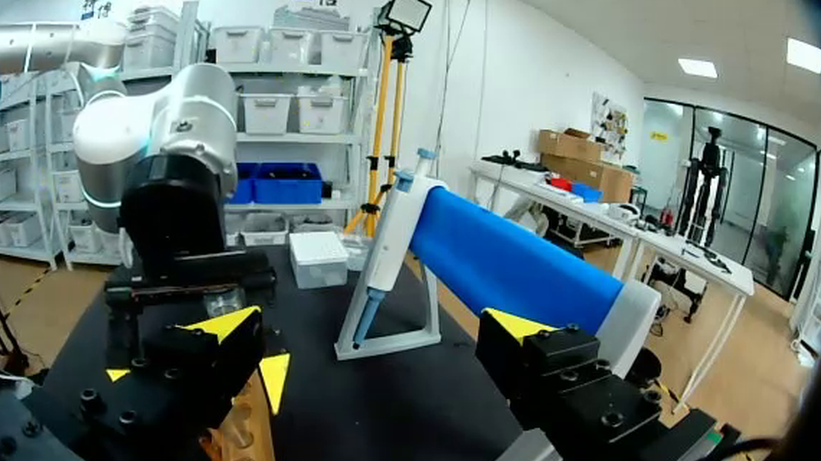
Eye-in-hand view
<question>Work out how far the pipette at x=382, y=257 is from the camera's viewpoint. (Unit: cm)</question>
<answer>29.1 centimetres.</answer>
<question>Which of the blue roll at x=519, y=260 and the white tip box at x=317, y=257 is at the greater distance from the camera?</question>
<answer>The white tip box.</answer>
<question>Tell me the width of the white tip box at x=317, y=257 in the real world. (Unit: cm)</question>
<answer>11.3 centimetres.</answer>
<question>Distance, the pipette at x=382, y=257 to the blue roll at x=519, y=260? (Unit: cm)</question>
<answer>14.4 centimetres.</answer>
